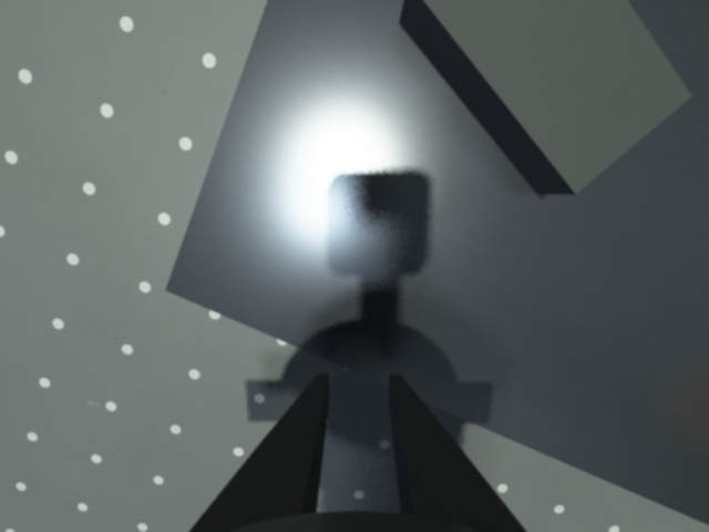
- What is the block at [551, 79]'s position relative to the fingertips, in the tool frame in cm?
- 5.0cm right / 9.5cm up / 0.0cm back
- if the hand moves 0.8cm straight ahead, does it still fall short of point [84, 164]
- Yes
- What's the along-axis gap between the gripper tips and point [640, 184] in cm?
- Approximately 1.8cm
- Determine the lateral and vertical displacement of the end effector required to align it with point [640, 184] in the gripper's frame. Use cm.
- 9.5cm right / 6.7cm up
